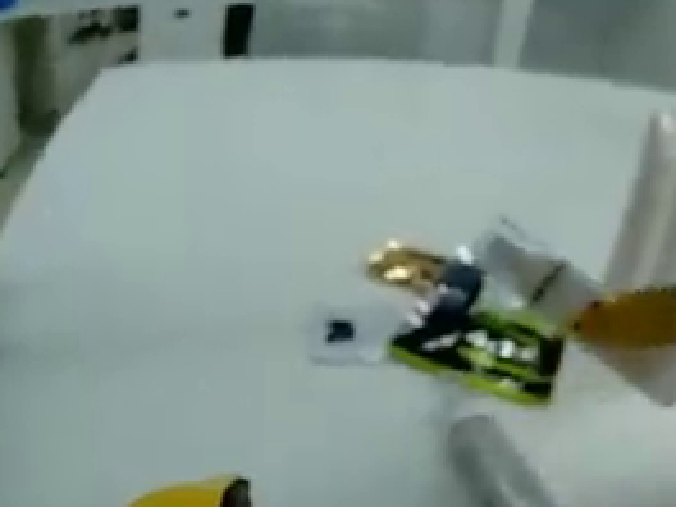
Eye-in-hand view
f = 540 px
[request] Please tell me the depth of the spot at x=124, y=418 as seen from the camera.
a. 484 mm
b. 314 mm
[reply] b
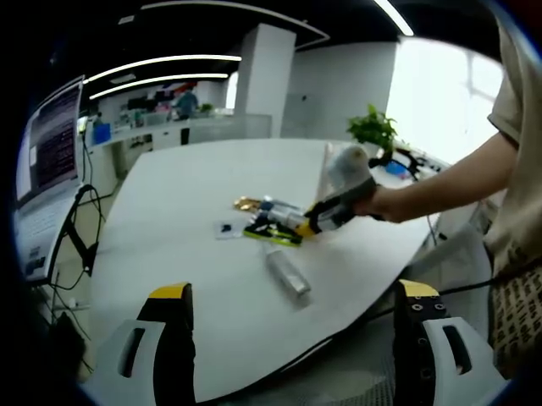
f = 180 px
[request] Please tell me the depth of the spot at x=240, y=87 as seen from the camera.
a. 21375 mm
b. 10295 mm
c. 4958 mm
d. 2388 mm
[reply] d
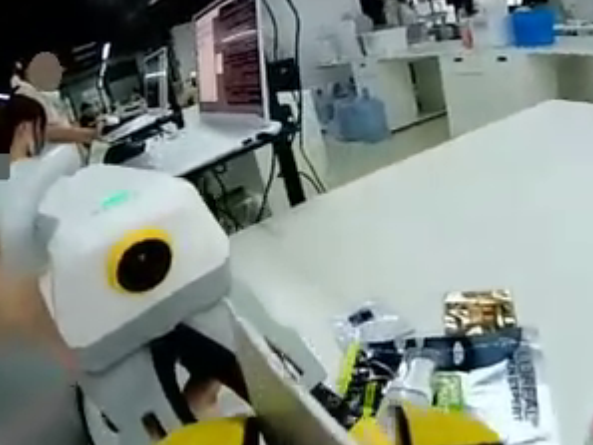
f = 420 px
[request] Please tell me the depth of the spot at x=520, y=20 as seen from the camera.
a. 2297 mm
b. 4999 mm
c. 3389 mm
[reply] a
